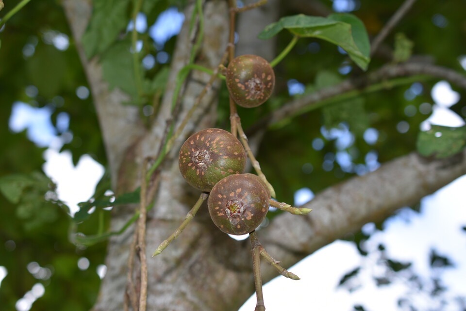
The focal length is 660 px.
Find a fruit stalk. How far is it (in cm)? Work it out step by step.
Location: (182, 225)
Edges: (153, 256), (207, 194)
Size in pixels = √((207 − 153)² + (256 − 194)²) = 82 px
True size ≈ 3.5 cm
Depth = focal length × true size ÷ size in pixels = 660 × 3.5 ÷ 82 = 28.2 cm
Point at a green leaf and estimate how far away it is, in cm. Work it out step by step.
Location: (327, 33)
Edges: (269, 24), (368, 42)
Size in pixels = √((368 − 269)² + (42 − 24)²) = 101 px
True size ≈ 6.3 cm
Depth = focal length × true size ÷ size in pixels = 660 × 6.3 ÷ 101 = 41.2 cm
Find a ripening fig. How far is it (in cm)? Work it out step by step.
Location: (210, 158)
Edges: (179, 171), (242, 145)
Size in pixels = √((242 − 179)² + (171 − 145)²) = 68 px
True size ≈ 3.1 cm
Depth = focal length × true size ÷ size in pixels = 660 × 3.1 ÷ 68 = 30.1 cm
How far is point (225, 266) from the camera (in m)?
0.476
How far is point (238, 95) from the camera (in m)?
0.339
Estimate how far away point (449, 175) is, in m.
0.537
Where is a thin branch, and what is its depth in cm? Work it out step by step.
Location: (252, 157)
Edges: (230, 118), (273, 196)
Size in pixels = √((273 − 230)² + (196 − 118)²) = 89 px
True size ≈ 4.3 cm
Depth = focal length × true size ÷ size in pixels = 660 × 4.3 ÷ 89 = 31.9 cm
